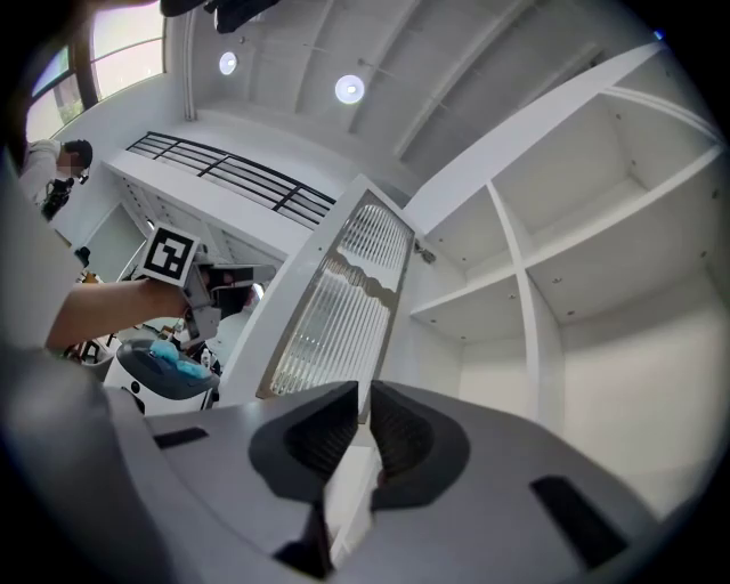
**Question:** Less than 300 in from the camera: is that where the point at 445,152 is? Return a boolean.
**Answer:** True

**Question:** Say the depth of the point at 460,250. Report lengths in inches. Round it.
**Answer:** Looks like 22 in.

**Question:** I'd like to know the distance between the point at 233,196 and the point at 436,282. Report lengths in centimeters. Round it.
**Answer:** 251 cm

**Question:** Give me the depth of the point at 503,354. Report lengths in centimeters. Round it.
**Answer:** That's 36 cm.

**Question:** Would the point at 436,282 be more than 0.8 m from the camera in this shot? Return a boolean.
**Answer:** False

